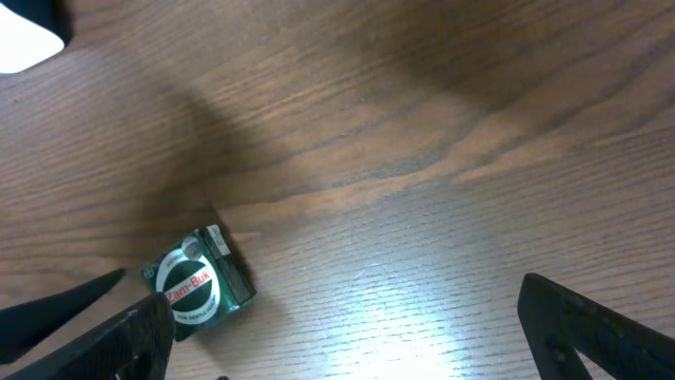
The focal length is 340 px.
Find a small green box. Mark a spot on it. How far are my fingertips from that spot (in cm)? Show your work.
Where the fingertips would meet: pixel (333, 314), depth ≈ 9.5 cm
Small green box: pixel (195, 273), depth ≈ 24.1 cm
Forward = object depth - fingertip depth = 24.1 - 9.5 = 14.6 cm
Right of the fingertips ≈ -9.8 cm
Down from the fingertips ≈ 2.6 cm
Straight-line distance = √(forward² + right² + down²) = √(14.6² + (-9.8)² + 2.6²) = 17.8 cm
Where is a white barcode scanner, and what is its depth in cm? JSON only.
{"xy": [34, 25], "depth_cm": 26.7}
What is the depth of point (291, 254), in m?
0.24
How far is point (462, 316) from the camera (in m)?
0.21
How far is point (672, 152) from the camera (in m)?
0.18
